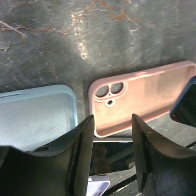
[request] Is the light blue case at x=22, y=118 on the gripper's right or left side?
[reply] Left.
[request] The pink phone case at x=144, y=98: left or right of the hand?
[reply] Right.
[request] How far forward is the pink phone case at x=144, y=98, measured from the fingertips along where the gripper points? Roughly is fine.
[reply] 5cm.
